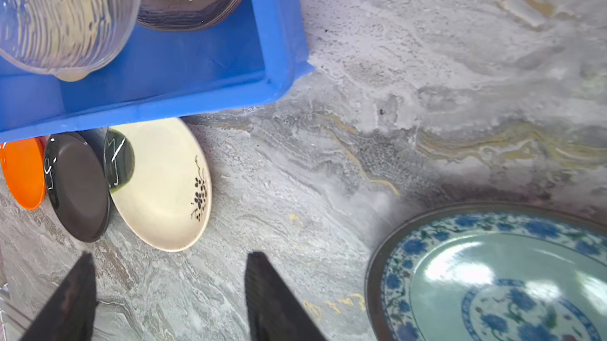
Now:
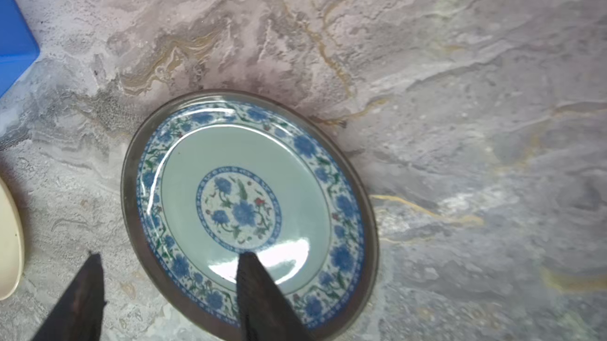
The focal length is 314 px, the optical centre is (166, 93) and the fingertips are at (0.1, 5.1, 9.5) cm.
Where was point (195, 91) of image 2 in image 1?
[536, 198]
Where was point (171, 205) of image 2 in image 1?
[426, 279]
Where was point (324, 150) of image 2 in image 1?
out of view
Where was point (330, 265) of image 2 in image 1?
out of view
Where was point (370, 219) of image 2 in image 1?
out of view
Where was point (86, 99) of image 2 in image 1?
[351, 130]
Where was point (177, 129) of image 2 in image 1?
[489, 223]
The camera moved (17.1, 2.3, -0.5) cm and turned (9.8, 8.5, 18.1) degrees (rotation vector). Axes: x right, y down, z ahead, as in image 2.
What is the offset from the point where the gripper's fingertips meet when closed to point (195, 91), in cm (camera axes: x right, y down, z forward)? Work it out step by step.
Same point in image 1: (536, 198)
Lens distortion: small
With the camera's turn undone = (536, 198) rotated by (-9.8, -8.5, -18.1) degrees = (471, 136)
Disparity in x = 471 - 195 = 276 px
Pixels from centre = 471 - 166 = 305 px
Depth = (focal length * move right - pixels from centre * move ahead) / disparity = (314 * 17.1 - 305 * (-0.5)) / 276 = (5369.4 - (-152.5)) / 276 = 5521.9 / 276 = 20.0 cm
Right of the camera = (x - centre x) * depth / focal length = (195 - 166) * 20.0 / 314 = 1.8 cm
Down from the camera = (y - centre y) * depth / focal length = (91 - 93) * 20.0 / 314 = -0.1 cm
From the fingertips = (right, down, depth) - fingertips = (1.8, -0.1, 20.0) - (0.1, 5.1, 9.5) = (1.7, -5.2, 10.5) cm
Between the fingers? no
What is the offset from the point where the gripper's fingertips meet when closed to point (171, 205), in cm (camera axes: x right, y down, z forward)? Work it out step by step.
Same point in image 1: (426, 279)
Lens distortion: small
With the camera's turn undone = (426, 279) rotated by (-9.8, -8.5, -18.1) degrees = (425, 245)
Disparity in x = 425 - 171 = 254 px
Pixels from centre = 425 - 166 = 259 px
Depth = (focal length * move right - pixels from centre * move ahead) / disparity = (314 * 17.1 - 259 * (-0.5)) / 254 = (5369.4 - (-129.5)) / 254 = 5498.9 / 254 = 21.6 cm
Right of the camera: about 0.4 cm
Down from the camera: about 7.2 cm
From the fingertips = (right, down, depth) - fingertips = (0.4, 7.2, 21.6) - (0.1, 5.1, 9.5) = (0.3, 2.1, 12.1) cm
Between the fingers? no
